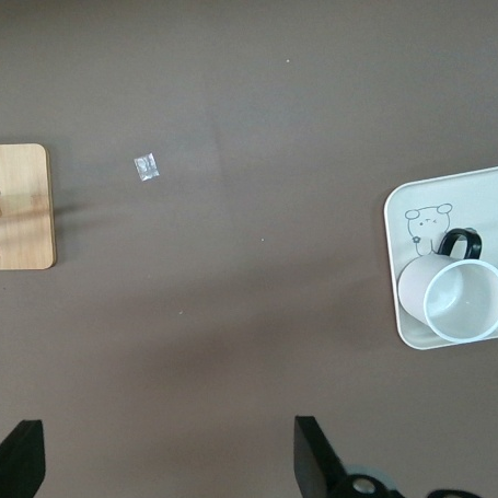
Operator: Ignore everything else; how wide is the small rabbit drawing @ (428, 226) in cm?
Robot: 5.1
